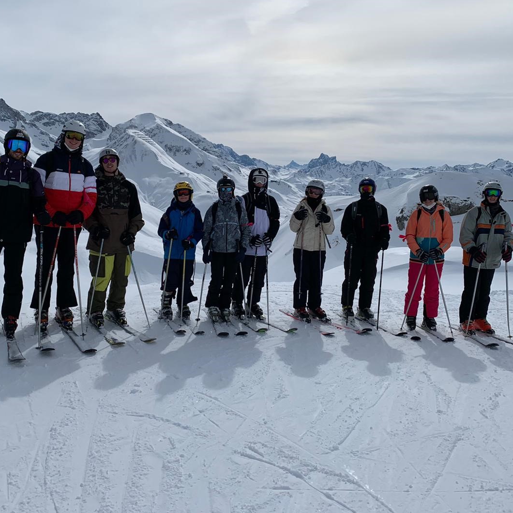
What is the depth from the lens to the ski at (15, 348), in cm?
519.1
